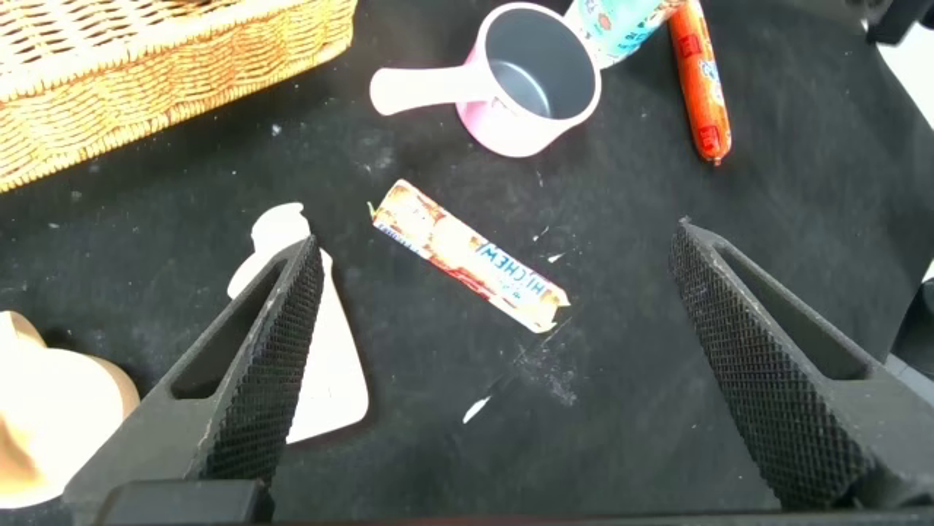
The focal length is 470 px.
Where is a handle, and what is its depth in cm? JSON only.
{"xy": [403, 88], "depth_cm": 24.1}
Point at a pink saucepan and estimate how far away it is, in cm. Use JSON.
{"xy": [523, 88], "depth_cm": 34.5}
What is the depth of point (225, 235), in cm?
24.8
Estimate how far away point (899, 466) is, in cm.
6.2
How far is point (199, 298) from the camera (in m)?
0.24
